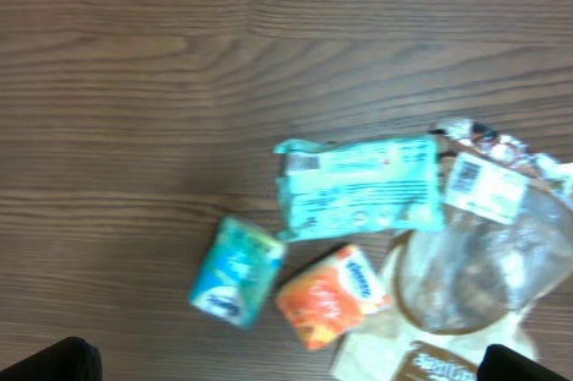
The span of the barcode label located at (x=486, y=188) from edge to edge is 4.9 cm.
